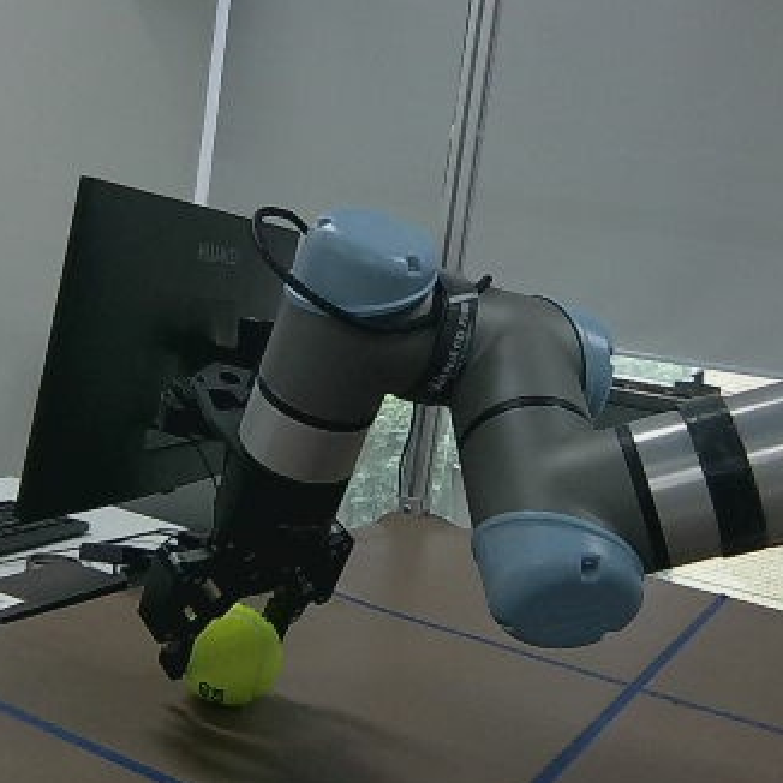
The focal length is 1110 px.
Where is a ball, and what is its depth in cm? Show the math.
Location: (238, 654)
Edges: (199, 696), (271, 624)
Size in the image = sqrt((271 - 199)^2 + (696 - 624)^2) = 102 px
Physical size: about 6.4 cm
Depth = focal length * physical size / size in the image = 1110 * 6.4 / 102 = 69.6 cm
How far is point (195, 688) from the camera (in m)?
0.723
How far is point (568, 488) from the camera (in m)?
0.534
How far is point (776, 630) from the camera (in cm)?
110.2
